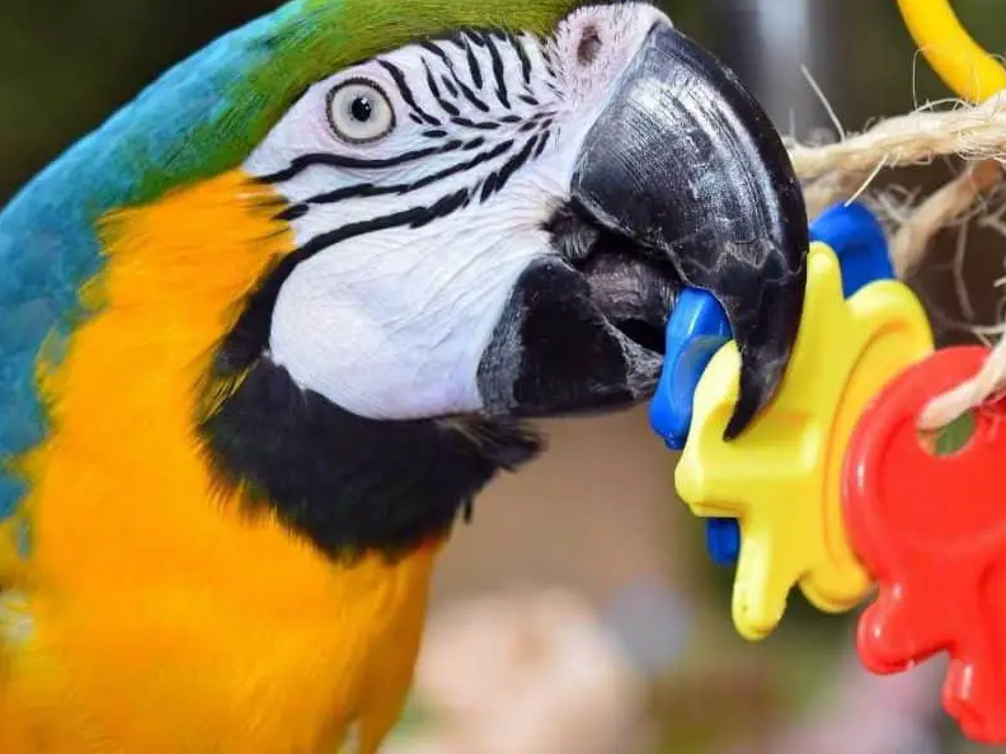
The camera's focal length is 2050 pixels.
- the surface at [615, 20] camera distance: 36 centimetres
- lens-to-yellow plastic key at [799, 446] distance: 33 centimetres
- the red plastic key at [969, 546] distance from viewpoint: 33 centimetres
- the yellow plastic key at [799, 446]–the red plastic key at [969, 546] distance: 3 centimetres
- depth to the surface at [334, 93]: 36 centimetres
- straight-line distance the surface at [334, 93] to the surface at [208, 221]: 3 centimetres
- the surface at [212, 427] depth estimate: 37 centimetres
